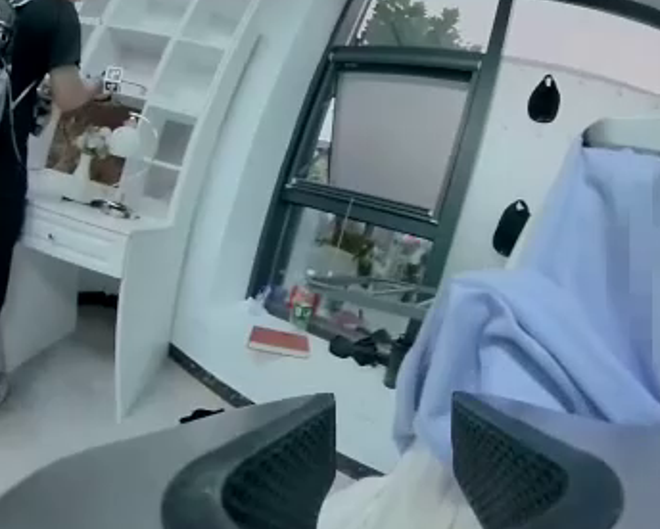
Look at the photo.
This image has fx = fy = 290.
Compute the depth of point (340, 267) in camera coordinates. Somewhere near 1.643 m.
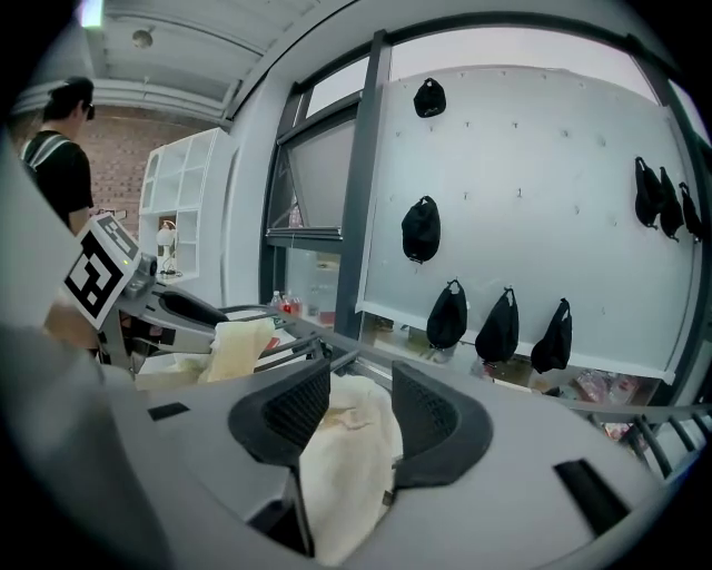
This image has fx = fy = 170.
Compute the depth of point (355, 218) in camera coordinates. Somewhere near 0.715 m.
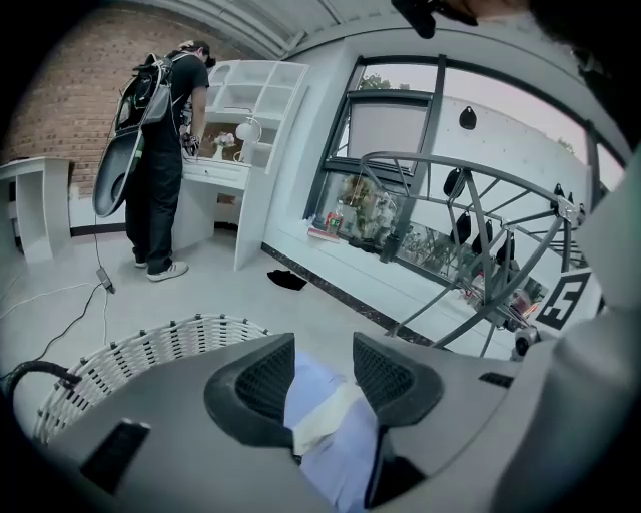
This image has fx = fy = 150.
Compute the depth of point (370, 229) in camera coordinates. Somewhere near 1.414 m.
